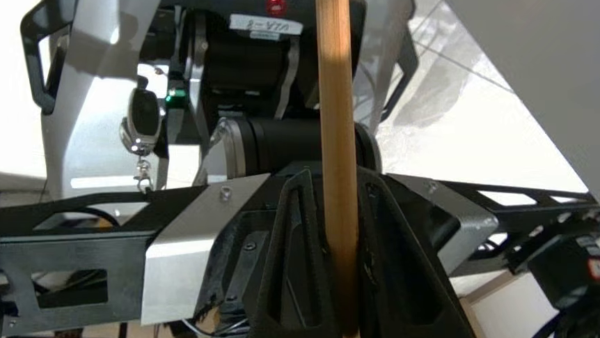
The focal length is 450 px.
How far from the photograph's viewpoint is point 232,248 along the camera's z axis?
0.39m

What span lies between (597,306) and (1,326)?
0.59 m

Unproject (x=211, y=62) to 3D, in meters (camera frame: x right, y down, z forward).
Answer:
(-0.131, -0.155, 0.676)

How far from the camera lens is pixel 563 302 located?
1.714ft

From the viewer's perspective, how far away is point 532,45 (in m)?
0.14

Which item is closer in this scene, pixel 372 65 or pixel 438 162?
pixel 372 65

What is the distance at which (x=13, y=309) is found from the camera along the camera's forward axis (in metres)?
0.36

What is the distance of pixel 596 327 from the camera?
488 mm

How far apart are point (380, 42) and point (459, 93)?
0.57 metres

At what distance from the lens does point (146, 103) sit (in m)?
0.40

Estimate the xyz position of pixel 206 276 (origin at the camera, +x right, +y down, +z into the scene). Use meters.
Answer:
(-0.082, 0.093, 0.386)

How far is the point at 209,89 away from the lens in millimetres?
707

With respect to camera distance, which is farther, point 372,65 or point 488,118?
point 488,118

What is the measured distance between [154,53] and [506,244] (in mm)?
526

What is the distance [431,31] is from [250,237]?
78.0cm

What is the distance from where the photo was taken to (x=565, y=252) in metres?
0.53

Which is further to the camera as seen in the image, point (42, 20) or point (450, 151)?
point (450, 151)

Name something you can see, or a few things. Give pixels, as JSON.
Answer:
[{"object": "pale wooden chopstick", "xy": [336, 119]}]
